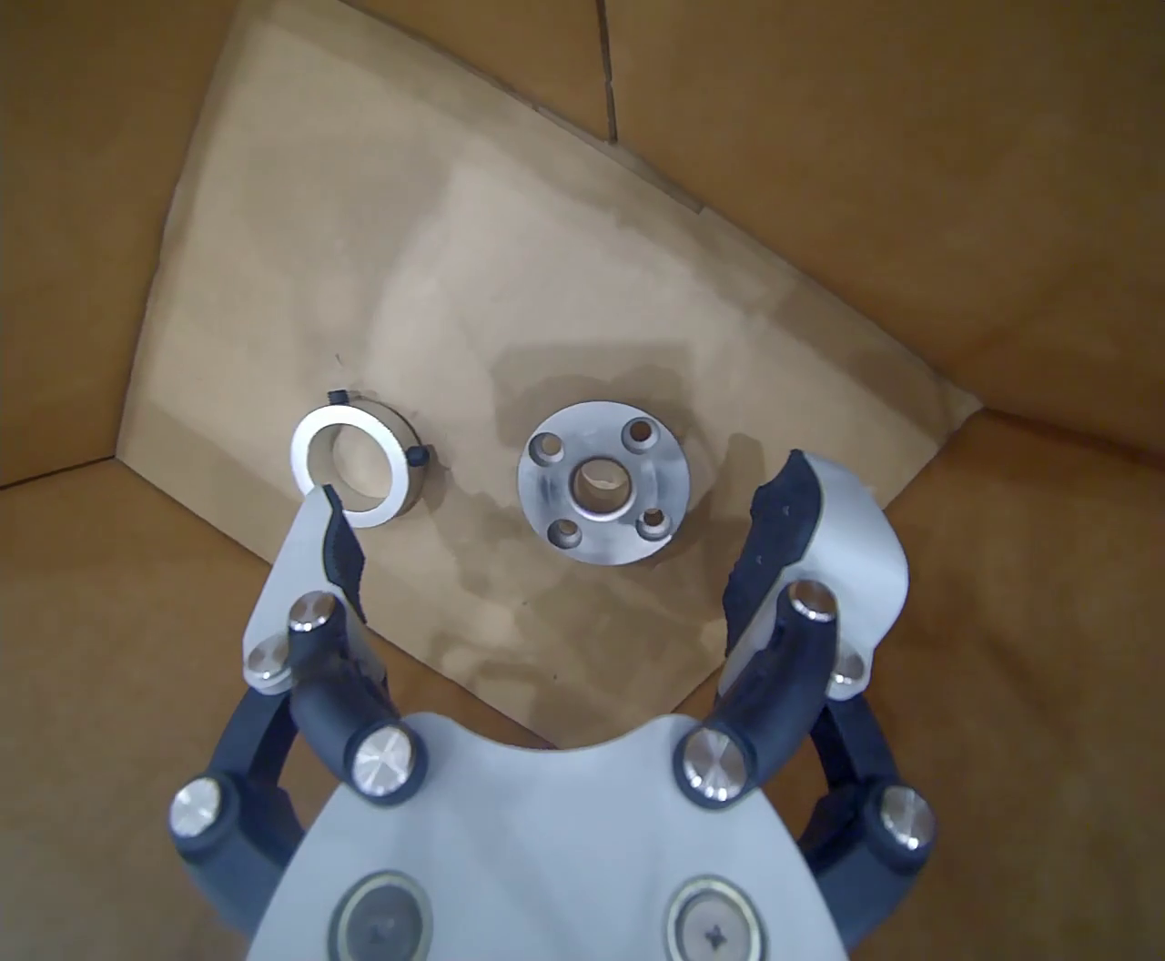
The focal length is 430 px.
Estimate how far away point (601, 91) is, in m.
0.10
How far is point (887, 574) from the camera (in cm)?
7.8
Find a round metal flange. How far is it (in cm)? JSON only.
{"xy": [604, 481], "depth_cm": 15.7}
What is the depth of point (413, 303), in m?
0.16
